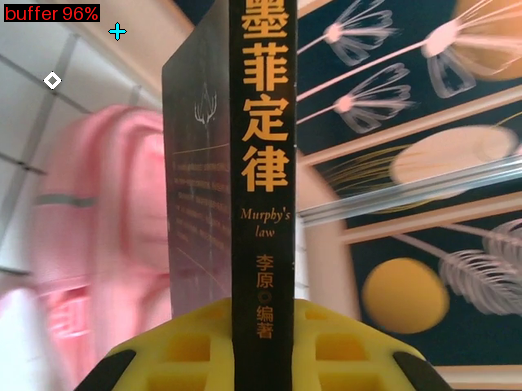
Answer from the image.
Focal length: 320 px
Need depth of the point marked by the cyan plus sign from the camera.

About 0.436 metres.

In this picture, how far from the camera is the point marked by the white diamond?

About 0.360 metres.

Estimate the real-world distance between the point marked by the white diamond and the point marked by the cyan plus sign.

About 0.126 metres.

